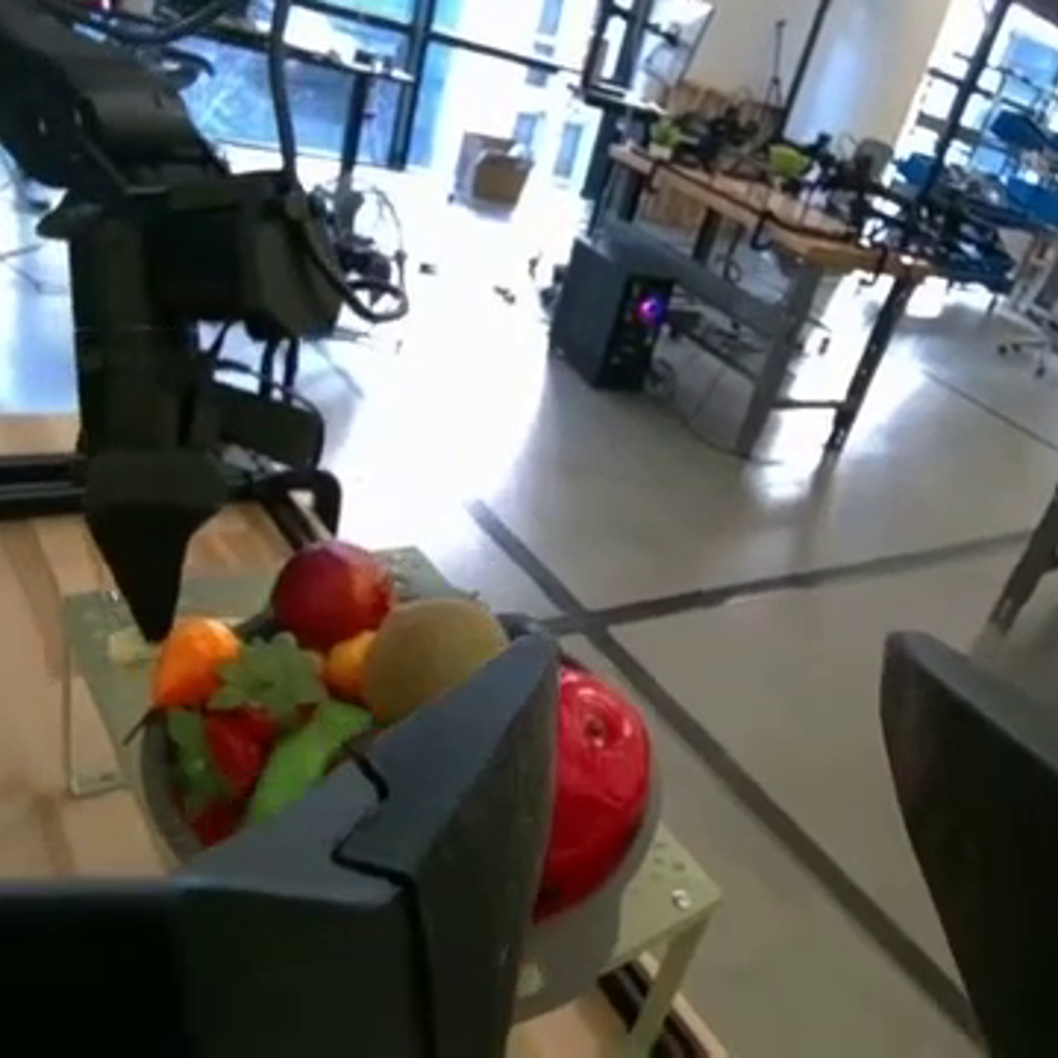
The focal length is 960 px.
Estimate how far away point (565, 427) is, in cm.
344.7
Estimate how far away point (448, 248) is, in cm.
465.5
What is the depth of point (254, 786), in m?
0.354
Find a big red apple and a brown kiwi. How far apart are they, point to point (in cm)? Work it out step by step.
Big red apple: pixel (333, 598), depth: about 40.2 cm
Brown kiwi: pixel (442, 636), depth: about 33.8 cm
Gap in the image plane: about 6.0 cm
Depth gap = 40.2 - 33.8 = 6.4 cm
Distance = sqrt(gap in the image plane^2 + depth gap^2) = sqrt(6.0^2 + 6.4^2) = 8.8 cm
